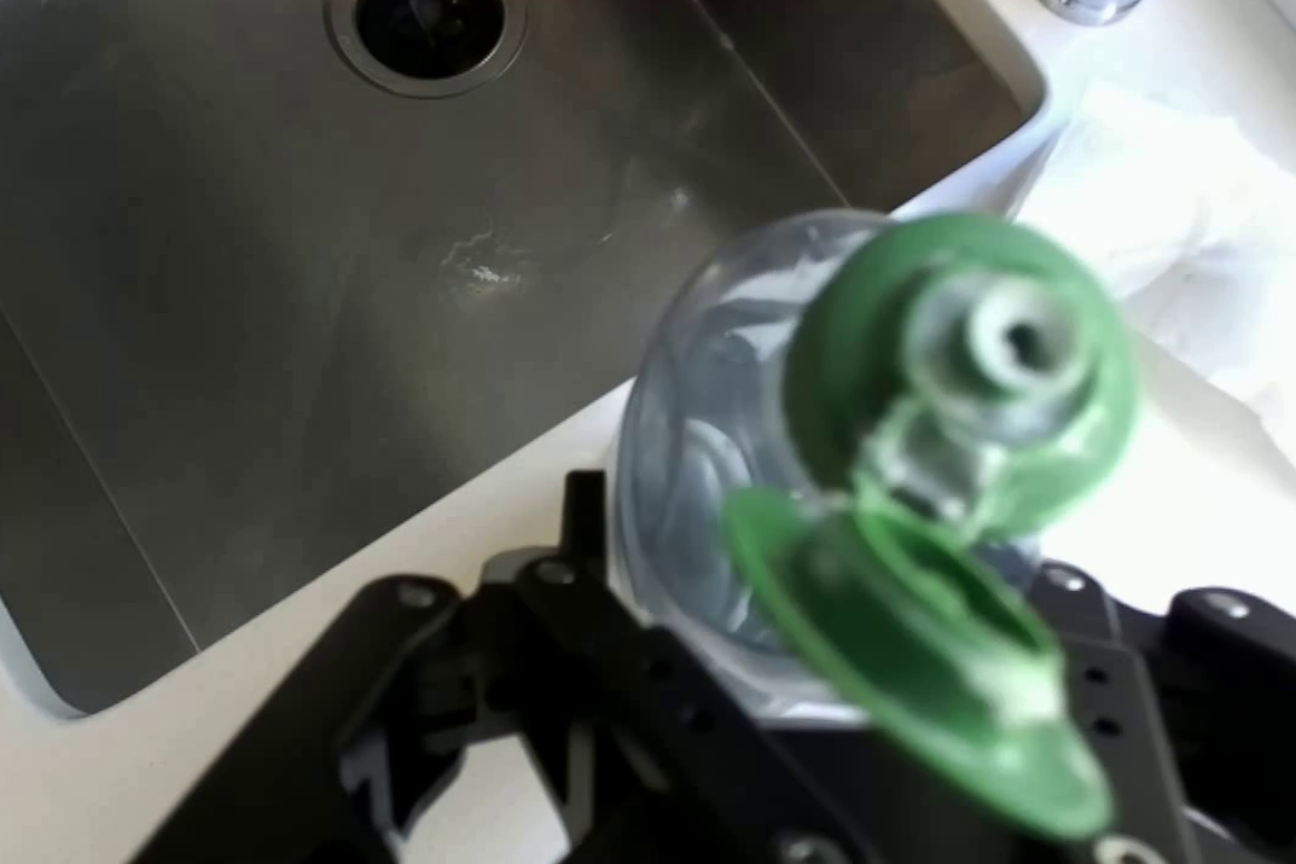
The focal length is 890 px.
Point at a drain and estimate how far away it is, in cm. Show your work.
Pixel: (429, 44)
Endpoints: (337, 45), (521, 45)
Size in the image = 521 - 337 = 184 px
True size ≈ 10.7 cm
Depth = focal length · true size / size in the image = 890 · 10.7 / 184 = 51.8 cm
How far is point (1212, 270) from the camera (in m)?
0.292
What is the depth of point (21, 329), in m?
0.462
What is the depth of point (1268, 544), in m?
0.310
